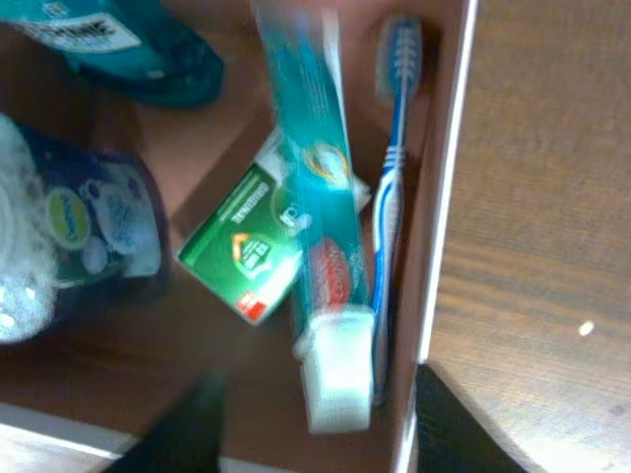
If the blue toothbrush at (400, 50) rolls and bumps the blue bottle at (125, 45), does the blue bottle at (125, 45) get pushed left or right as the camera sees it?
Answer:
left
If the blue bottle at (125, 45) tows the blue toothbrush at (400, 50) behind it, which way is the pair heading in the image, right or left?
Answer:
left
